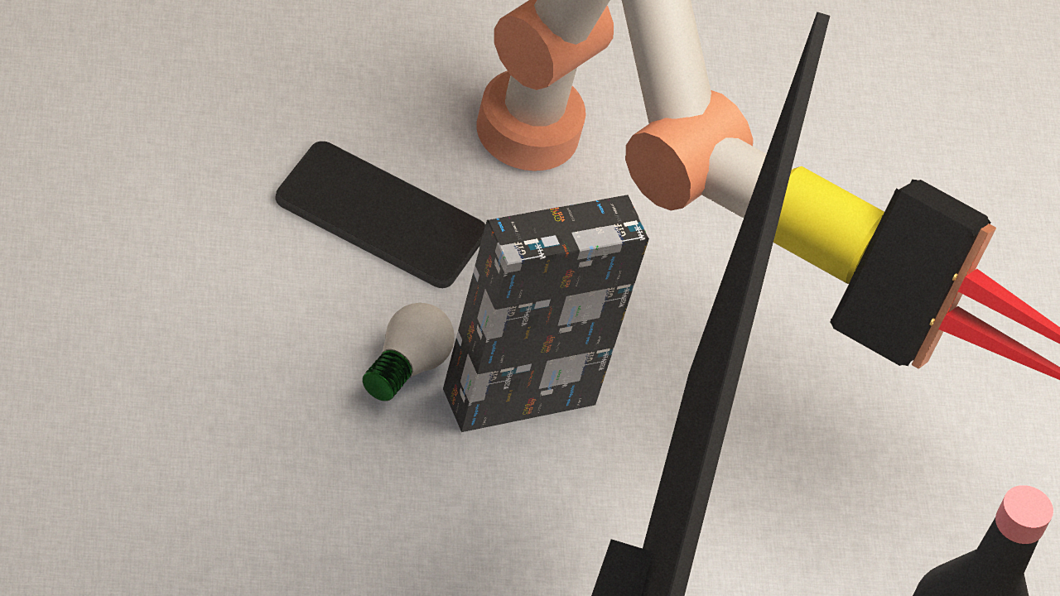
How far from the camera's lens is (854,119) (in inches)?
99.56

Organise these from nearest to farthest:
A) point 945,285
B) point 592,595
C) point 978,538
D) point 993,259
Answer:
point 592,595
point 945,285
point 978,538
point 993,259

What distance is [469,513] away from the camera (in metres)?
2.239

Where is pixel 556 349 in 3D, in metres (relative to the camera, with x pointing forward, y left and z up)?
(2.238, -0.018, -0.035)

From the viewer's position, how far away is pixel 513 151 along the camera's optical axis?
95.31 inches

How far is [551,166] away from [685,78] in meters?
0.251

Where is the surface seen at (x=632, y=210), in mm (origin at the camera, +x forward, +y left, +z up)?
(2183, -67, 57)

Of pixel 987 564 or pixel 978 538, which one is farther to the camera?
pixel 978 538

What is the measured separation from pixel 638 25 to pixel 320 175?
11.75 inches

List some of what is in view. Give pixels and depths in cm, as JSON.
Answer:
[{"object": "phone", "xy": [381, 213], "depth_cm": 237.7}]

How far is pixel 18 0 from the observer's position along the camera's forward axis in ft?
8.051

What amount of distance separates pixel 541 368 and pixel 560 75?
9.17 inches

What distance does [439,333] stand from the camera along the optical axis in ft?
7.465

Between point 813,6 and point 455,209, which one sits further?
point 813,6

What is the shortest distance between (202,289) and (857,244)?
46.8 centimetres

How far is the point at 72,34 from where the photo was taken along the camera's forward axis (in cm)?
244.3

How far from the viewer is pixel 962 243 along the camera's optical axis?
2.142 metres

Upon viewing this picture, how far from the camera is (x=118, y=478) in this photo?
7.237ft
